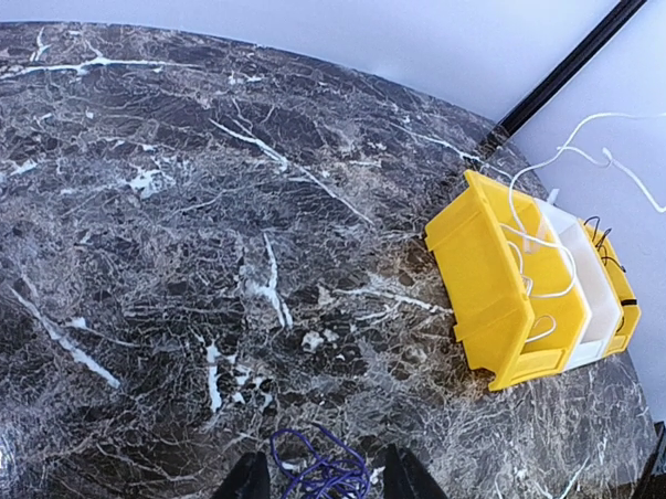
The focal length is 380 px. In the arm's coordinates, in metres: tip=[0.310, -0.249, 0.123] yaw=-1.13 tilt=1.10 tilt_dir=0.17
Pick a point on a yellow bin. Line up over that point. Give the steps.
Yellow bin: at (466, 237)
Spot straight below the gripper: (226, 478)
Offset right in the picture: about 0.171 m
Offset up in the picture: about 0.187 m
Picture right, in the arm's axes = (cos(yaw), sin(yaw)) = (cos(-1.13), sin(-1.13)) = (0.427, -0.904)
Picture up, in the arm's axes = (-sin(yaw), cos(yaw)) = (0.904, 0.427)
Move = offset right * picture right + offset up * picture up = 0.171 * (0.427, -0.904) + 0.187 * (0.904, 0.427) = (0.242, -0.075) m
Target = tip + move = (0.310, -0.249) + (0.242, -0.075) = (0.552, -0.324) m
Length of the move = sqrt(0.242^2 + (-0.075)^2) = 0.253 m
Lined up to begin with (within 0.02 m)? 0.253 >= 0.02, so no
